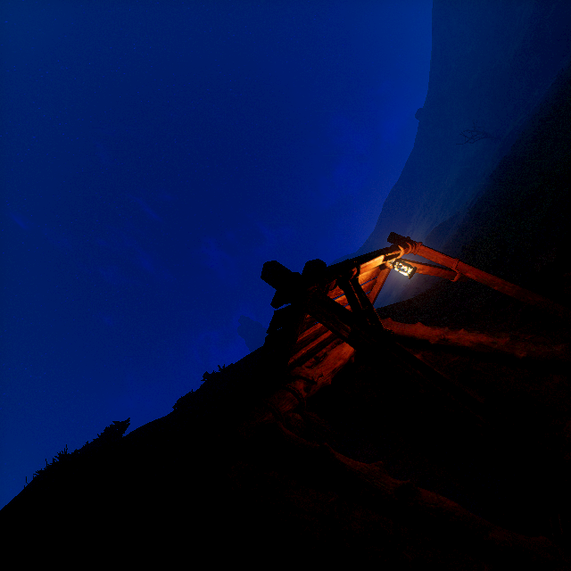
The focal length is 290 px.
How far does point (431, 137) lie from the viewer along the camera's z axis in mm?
79875

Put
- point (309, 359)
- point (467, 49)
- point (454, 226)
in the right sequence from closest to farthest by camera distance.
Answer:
point (309, 359), point (454, 226), point (467, 49)

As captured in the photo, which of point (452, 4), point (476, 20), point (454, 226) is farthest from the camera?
point (452, 4)

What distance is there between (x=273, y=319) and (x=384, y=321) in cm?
486

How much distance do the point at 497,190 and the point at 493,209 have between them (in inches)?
167

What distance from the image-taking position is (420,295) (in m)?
11.9

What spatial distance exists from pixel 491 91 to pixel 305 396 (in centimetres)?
6682

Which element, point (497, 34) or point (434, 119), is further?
point (434, 119)

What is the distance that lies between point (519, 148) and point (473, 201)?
14057 mm

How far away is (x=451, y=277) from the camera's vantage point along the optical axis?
20.9 ft

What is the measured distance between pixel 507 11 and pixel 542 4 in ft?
43.8

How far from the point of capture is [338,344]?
6.84 meters

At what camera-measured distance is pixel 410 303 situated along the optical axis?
10859 mm

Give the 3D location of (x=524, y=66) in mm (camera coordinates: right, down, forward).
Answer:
(33542, -30783, 40125)

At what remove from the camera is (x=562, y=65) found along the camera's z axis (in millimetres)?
33656

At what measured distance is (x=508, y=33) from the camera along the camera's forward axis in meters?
46.8

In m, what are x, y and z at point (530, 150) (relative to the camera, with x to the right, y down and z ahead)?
(17.69, -9.76, 20.62)

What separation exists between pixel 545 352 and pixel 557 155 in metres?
14.8

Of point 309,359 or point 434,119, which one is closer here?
point 309,359

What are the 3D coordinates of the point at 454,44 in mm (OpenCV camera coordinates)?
(39269, -56055, 66312)

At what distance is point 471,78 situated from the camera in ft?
185

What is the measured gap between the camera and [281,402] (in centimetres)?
449
